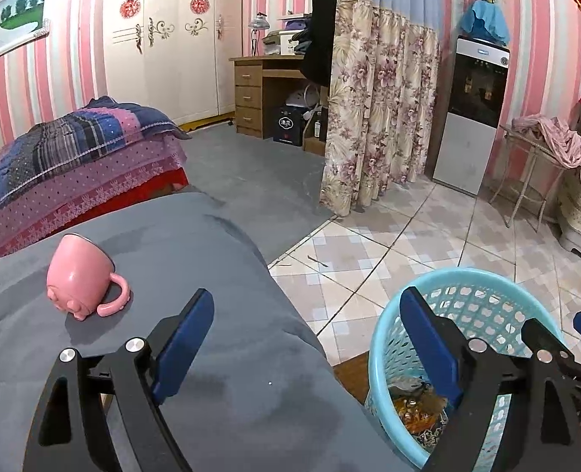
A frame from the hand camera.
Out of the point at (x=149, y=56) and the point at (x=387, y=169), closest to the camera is the point at (x=387, y=169).
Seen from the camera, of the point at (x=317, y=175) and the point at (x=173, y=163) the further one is the point at (x=317, y=175).
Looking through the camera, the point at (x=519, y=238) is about 1.10 meters away.
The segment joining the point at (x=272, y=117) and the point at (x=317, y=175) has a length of 0.89 meters.
